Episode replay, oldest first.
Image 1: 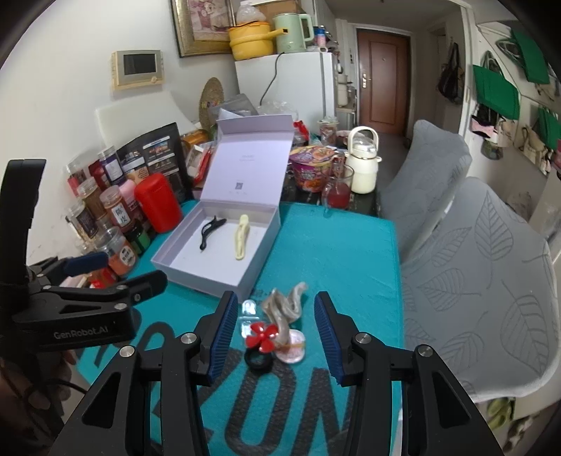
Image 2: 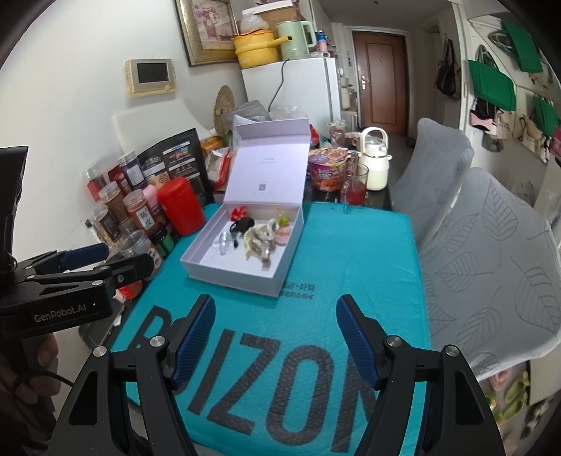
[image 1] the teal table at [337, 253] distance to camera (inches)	17
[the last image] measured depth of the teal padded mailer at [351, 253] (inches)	18
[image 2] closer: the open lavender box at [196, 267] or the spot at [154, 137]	open lavender box at [196, 267]
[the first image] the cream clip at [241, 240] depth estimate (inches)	19
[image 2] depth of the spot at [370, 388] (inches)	10
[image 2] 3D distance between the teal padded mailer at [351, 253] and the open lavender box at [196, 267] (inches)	13
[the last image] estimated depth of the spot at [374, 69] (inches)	98
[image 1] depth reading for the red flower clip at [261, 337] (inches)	12
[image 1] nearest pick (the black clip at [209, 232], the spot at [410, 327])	spot at [410, 327]
